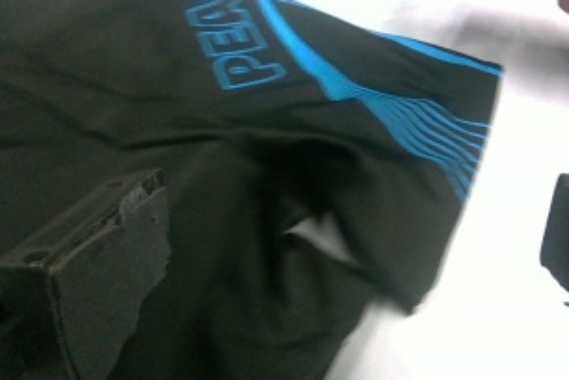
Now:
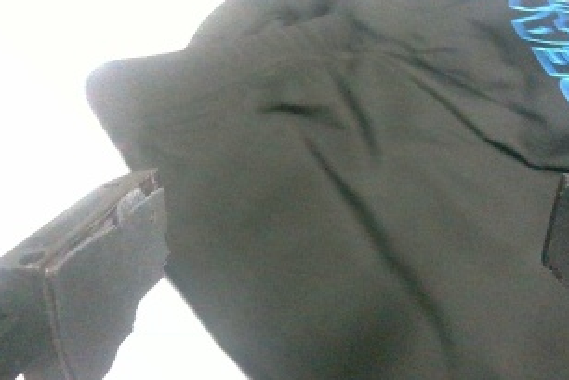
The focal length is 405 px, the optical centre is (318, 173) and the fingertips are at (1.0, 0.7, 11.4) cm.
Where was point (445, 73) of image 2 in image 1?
[77, 75]
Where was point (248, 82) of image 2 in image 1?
out of view
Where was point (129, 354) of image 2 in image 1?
out of view
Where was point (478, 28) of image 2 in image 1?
[139, 24]
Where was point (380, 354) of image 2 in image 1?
out of view
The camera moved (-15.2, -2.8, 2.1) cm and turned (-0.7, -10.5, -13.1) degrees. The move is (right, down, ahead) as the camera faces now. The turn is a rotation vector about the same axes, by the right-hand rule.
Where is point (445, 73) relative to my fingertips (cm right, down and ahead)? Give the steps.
In image 1: (77, 75)
Lens distortion: small
With the camera's turn undone = (77, 75) rotated by (0.7, 10.5, 13.1) degrees = (193, 38)
Disparity in x = 193 - 445 = -252 px
Pixels from centre = 193 - 318 = -125 px
Depth = (focal length × move right - pixels from centre × move ahead) / disparity = (405 × (-15.2) - (-125) × 2.1) / (-252) = (-6156 - (-262.5)) / (-252) = -5893.5 / (-252) = 23.4 cm
Right of the camera = (x - centre x) × depth / focal length = (445 - 318) × 23.4 / 405 = 7.3 cm
Down from the camera = (y - centre y) × depth / focal length = (73 - 173) × 23.4 / 405 = -5.8 cm
From the fingertips = (right, down, depth) - fingertips = (7.3, -5.8, 23.4) - (1.0, 0.7, 11.4) = (6.3, -6.5, 12.0) cm
Between the fingers? no
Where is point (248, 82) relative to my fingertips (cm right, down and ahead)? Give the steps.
In image 1: out of view, so can't triangulate
Depth ≈ 20.8 cm
Right of the camera = (x - centre x) × depth / focal length = (248 - 318) × 20.8 / 405 = -3.6 cm
Down from the camera = (y - centre y) × depth / focal length = (82 - 173) × 20.8 / 405 = -4.7 cm
From the fingertips = (right, down, depth) - fingertips = (-3.6, -4.7, 20.8) - (1.0, 0.7, 11.4) = (-4.6, -5.4, 9.4) cm
Between the fingers? no
